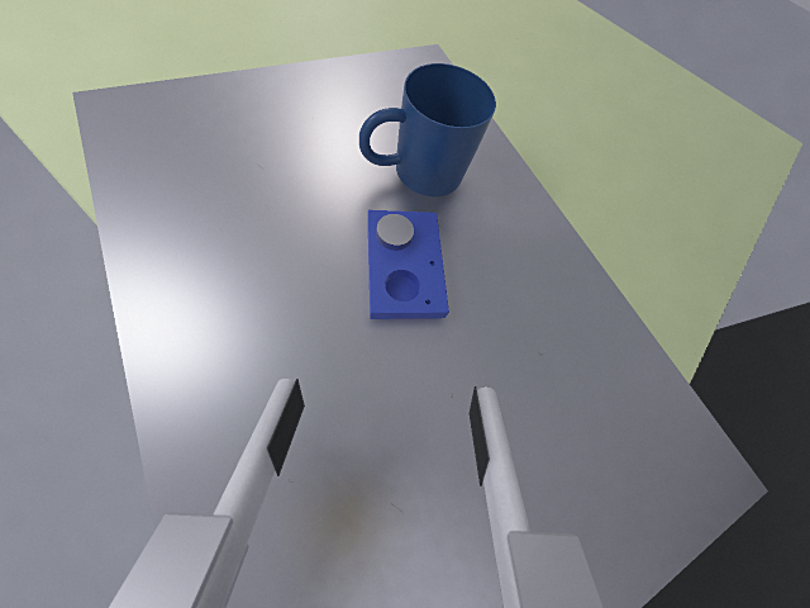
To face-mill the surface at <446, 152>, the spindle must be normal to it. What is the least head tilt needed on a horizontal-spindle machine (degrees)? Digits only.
2
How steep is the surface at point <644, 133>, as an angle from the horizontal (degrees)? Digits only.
0
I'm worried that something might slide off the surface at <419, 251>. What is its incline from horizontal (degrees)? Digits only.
0
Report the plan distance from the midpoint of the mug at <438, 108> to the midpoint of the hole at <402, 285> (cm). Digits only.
14.8
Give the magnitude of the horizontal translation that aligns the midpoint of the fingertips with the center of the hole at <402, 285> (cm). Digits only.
10.1
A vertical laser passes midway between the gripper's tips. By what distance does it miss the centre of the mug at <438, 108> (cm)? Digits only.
24.9
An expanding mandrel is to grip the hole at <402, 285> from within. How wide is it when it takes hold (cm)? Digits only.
2.9
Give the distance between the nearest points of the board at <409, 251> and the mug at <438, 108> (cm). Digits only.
3.0
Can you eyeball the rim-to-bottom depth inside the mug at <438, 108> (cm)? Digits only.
7.5
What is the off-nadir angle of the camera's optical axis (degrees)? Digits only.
24
